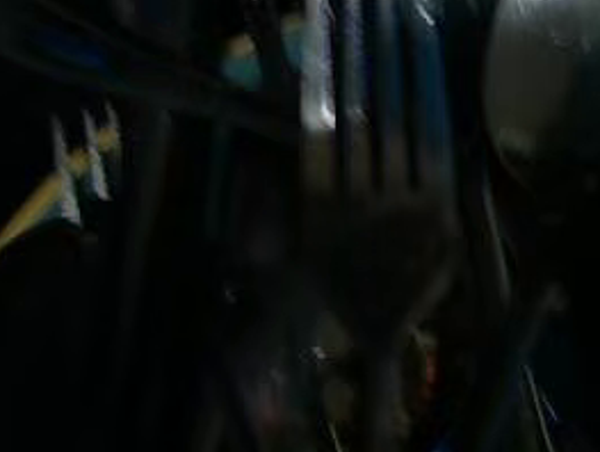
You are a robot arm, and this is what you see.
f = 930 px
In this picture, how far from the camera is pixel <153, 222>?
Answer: Pixel <153, 222> sits about 0.104m away.
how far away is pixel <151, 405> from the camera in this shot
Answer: About 0.093m.
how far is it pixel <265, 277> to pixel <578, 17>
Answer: That's roughly 0.049m.
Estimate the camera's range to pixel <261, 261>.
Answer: Roughly 0.101m.
